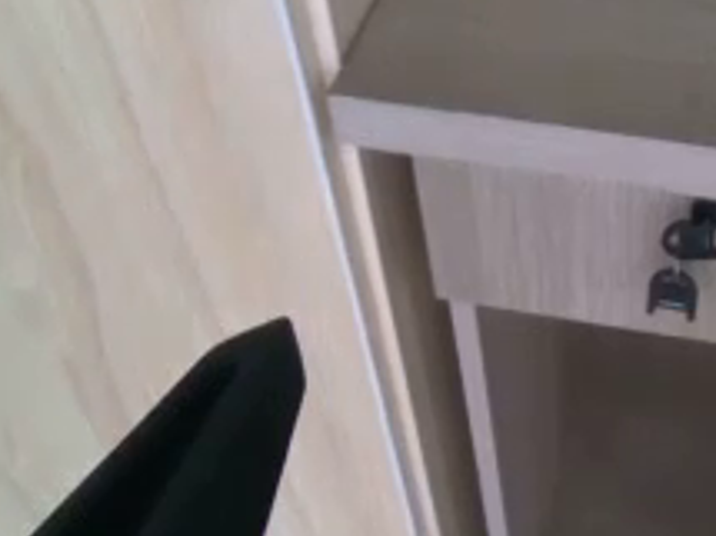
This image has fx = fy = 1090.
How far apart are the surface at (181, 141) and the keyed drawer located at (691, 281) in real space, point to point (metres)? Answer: ~0.255 metres.
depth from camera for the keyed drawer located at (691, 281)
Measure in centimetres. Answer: ~50.2 centimetres.
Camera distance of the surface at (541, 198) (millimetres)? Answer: ~519 millimetres.
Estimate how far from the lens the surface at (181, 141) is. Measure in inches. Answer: ~22.4 inches.
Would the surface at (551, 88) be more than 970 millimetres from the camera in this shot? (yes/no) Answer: No.
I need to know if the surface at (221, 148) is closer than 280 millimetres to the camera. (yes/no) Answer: No.
